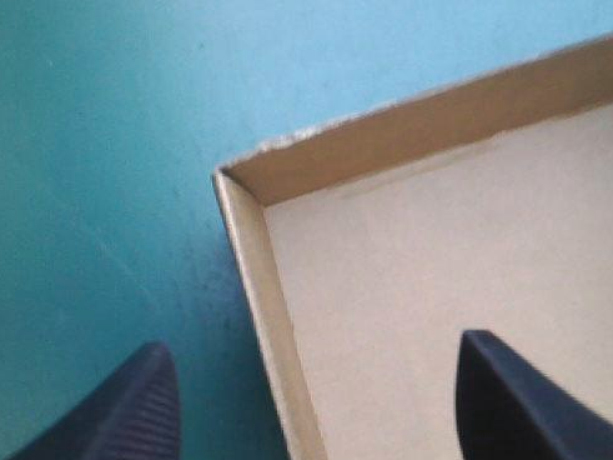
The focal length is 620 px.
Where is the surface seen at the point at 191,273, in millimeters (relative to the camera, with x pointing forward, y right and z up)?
(316, -59, -22)

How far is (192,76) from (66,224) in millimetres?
100

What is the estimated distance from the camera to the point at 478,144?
0.331 meters

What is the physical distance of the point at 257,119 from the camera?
0.327 m

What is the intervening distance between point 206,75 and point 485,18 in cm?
15.5

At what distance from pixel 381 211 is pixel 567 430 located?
0.245 metres

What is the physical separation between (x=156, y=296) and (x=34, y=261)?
0.063m

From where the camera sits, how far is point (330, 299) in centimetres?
31.8

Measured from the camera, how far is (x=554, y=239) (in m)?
0.328

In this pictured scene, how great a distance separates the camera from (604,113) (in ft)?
1.105

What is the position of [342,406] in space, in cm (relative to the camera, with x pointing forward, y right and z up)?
(31.2, 1.8, -8.9)

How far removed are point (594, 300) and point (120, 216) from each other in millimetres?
250

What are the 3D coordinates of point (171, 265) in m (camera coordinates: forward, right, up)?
(0.316, -0.069, -0.018)

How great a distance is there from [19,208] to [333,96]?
6.75 inches

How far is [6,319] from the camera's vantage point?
0.309 metres

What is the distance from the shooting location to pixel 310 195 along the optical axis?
324 mm

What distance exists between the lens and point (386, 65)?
1.093 ft

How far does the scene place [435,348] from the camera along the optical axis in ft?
1.044
